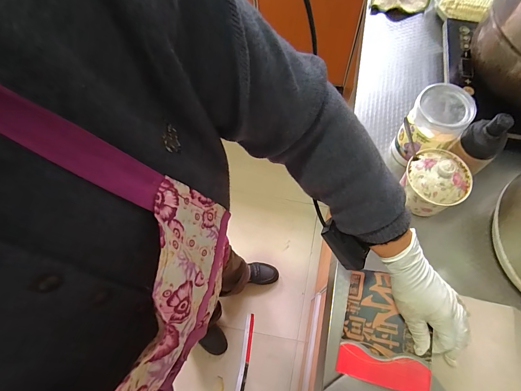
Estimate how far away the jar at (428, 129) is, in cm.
49.6
